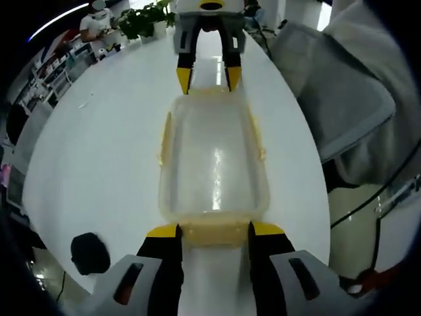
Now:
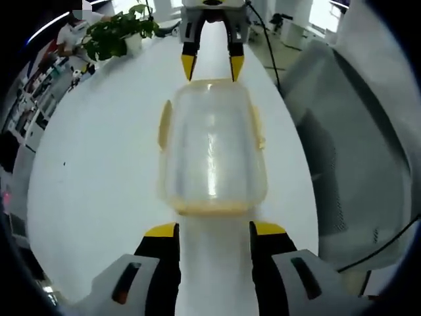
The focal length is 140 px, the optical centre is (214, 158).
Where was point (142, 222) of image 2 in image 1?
[159, 100]
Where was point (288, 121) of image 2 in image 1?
[271, 65]
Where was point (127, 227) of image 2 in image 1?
[145, 105]
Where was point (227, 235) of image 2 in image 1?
[225, 102]
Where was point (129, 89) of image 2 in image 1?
[157, 52]
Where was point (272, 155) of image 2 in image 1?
[257, 74]
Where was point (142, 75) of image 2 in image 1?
[167, 46]
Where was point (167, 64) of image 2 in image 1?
hidden
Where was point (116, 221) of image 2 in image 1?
[135, 105]
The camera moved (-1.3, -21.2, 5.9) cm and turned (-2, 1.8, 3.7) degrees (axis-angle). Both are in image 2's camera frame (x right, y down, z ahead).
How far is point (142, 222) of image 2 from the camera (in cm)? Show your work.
In image 1: (159, 100)
Lens distortion: too large to triangulate
Depth by eye ≈ 17.5 cm
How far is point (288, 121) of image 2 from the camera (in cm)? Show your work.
In image 1: (271, 65)
Lens distortion: too large to triangulate
Depth by eye ≈ 24.6 cm
